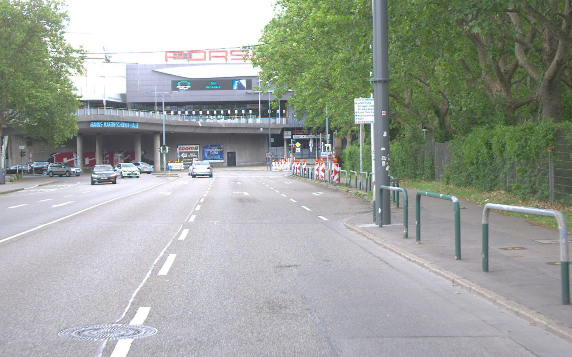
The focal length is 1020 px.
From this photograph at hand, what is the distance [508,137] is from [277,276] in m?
20.8

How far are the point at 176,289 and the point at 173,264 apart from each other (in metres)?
2.92

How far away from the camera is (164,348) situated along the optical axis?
8309 millimetres

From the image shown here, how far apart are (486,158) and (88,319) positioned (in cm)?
2920

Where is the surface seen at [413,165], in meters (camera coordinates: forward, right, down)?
(57.68, 7.35, -0.51)

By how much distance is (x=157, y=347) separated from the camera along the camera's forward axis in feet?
27.5

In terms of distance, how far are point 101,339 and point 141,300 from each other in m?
2.34

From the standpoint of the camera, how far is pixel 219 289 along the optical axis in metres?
12.2

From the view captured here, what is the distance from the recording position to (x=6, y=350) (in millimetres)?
8266

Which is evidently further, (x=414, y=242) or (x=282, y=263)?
(x=414, y=242)

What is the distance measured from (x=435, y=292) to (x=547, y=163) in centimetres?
1655

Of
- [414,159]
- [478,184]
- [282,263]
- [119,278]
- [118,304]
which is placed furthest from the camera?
[414,159]

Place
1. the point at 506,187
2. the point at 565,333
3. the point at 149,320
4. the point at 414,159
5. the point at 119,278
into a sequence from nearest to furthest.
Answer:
1. the point at 565,333
2. the point at 149,320
3. the point at 119,278
4. the point at 506,187
5. the point at 414,159

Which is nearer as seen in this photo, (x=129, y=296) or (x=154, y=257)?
(x=129, y=296)

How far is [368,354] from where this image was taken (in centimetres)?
811

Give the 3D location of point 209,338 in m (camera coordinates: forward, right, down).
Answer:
(8.84, -0.65, 1.41)

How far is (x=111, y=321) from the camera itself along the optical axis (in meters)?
9.68

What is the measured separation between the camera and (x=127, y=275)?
1363 cm

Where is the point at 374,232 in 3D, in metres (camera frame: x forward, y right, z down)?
(20.71, 1.83, 1.16)

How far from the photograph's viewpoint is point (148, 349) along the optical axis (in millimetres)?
8291

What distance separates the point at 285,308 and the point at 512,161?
79.1 ft

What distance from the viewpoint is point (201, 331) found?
9.15 m

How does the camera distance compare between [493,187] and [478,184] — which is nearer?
[493,187]
